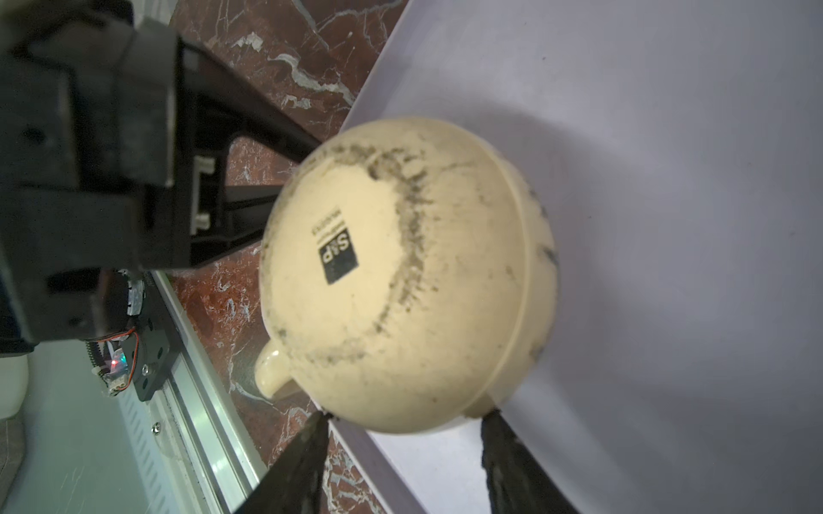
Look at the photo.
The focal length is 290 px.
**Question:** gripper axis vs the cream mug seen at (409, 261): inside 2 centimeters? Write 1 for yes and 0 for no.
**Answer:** 0

